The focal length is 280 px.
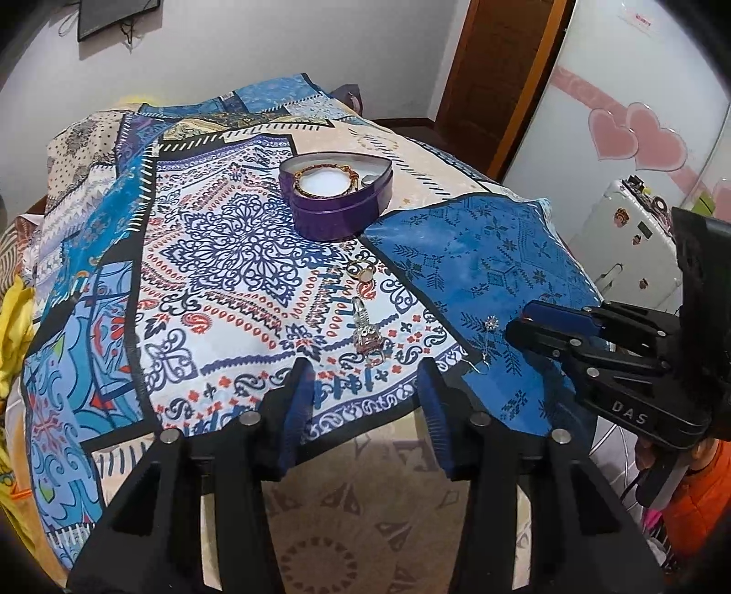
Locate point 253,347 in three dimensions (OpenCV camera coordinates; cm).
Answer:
(-5.4, 2.5, 12.5)

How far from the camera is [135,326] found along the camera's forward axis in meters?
0.108

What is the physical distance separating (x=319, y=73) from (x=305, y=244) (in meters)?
1.595

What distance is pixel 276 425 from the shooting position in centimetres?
7.6

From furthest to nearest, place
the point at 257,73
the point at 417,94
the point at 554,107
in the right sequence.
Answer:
the point at 417,94
the point at 257,73
the point at 554,107

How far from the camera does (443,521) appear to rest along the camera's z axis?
0.281ft

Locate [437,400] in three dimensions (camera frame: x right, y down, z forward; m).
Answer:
(0.025, 0.037, 0.090)

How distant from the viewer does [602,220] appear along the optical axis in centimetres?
58.4

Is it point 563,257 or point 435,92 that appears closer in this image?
point 563,257

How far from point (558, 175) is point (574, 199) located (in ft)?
0.392

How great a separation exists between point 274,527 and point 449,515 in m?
0.071

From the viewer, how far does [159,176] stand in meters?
0.218

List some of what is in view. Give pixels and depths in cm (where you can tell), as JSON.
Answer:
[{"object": "bedspread", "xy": [218, 255], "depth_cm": 18.3}, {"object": "purple heart-shaped tin", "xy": [338, 196]}, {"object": "jewelled ring", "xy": [368, 335]}, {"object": "gold bracelet", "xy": [319, 176]}, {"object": "gold ring", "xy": [362, 269]}]

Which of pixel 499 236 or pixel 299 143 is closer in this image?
pixel 499 236

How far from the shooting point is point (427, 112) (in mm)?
1920

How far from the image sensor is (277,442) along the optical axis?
71 millimetres

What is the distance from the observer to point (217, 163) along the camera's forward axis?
248 millimetres

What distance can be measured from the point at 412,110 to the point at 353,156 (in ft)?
6.814
